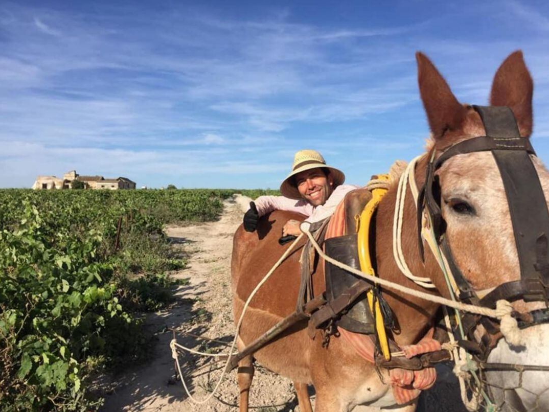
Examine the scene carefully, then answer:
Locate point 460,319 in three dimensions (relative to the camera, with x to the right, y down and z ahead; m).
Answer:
(0.72, 0.44, 1.47)

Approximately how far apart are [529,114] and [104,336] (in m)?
4.99

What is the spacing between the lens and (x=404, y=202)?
1748 millimetres

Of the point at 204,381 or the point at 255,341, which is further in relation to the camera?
the point at 204,381

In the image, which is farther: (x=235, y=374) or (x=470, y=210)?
(x=235, y=374)

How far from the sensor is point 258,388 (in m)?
4.53

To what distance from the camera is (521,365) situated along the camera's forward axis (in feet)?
3.92

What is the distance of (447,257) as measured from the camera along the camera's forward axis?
1.39 meters

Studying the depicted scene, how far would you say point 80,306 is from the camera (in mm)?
3884

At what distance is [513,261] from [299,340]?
157 centimetres

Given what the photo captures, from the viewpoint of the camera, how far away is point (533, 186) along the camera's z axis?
1.22m

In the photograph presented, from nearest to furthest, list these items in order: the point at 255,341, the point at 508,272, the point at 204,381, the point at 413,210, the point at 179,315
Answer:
1. the point at 508,272
2. the point at 413,210
3. the point at 255,341
4. the point at 204,381
5. the point at 179,315

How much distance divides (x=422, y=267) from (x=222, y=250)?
1224 cm

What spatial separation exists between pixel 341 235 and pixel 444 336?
2.43 feet

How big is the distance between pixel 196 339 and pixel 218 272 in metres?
4.22

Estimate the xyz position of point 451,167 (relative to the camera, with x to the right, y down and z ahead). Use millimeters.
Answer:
(654, -140, 1410)

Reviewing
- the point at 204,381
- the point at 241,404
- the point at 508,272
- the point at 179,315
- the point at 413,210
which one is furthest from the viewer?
the point at 179,315

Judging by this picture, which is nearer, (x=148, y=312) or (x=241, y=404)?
(x=241, y=404)

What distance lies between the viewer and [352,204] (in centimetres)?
205

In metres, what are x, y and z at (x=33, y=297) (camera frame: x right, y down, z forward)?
(-2.37, 0.90, 3.75)

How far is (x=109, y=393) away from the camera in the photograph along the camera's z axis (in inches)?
172

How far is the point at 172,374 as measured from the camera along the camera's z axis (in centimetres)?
476

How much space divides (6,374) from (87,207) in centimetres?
1470
